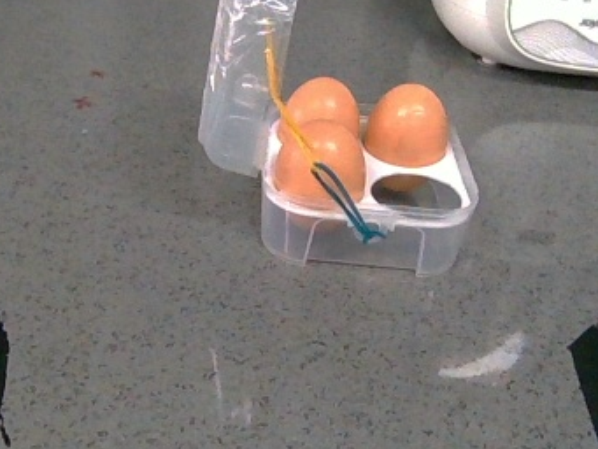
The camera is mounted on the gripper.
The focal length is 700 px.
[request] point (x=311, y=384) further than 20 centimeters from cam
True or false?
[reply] true
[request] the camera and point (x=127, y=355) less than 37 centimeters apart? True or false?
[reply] true
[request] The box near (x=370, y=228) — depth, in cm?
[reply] 31 centimeters
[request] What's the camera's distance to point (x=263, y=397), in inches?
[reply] 11 inches
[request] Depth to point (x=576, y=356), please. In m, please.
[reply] 0.11 meters
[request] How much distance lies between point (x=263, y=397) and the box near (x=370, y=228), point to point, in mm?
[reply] 90 millimeters
